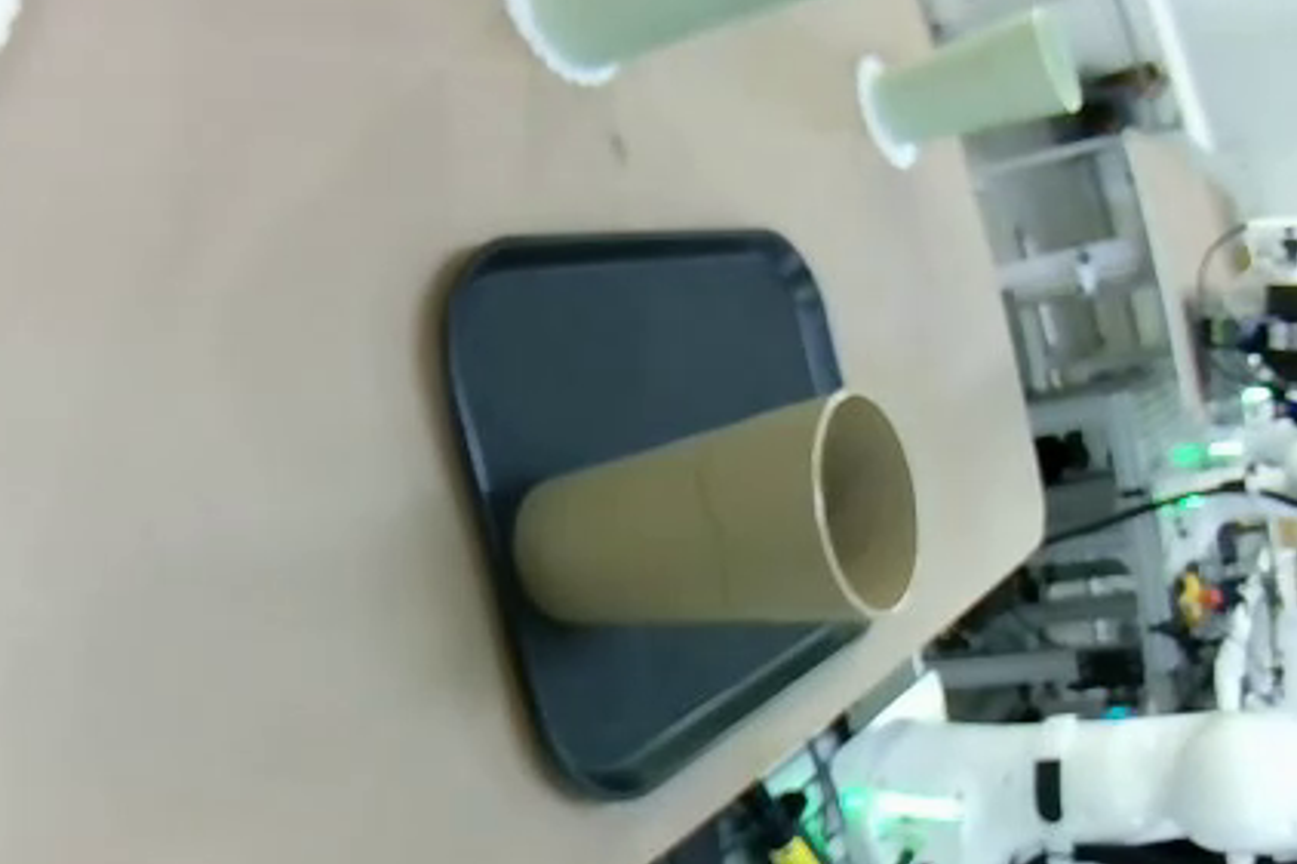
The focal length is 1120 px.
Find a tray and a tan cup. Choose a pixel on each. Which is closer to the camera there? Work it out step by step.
Tray: at (600, 348), depth ≈ 54.7 cm
Tan cup: at (776, 518), depth ≈ 38.5 cm
Compare the depths: 38.5 < 54.7
Closer: tan cup
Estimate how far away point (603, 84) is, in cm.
57.9
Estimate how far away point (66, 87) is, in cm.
34.1
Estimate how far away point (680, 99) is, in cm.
63.4
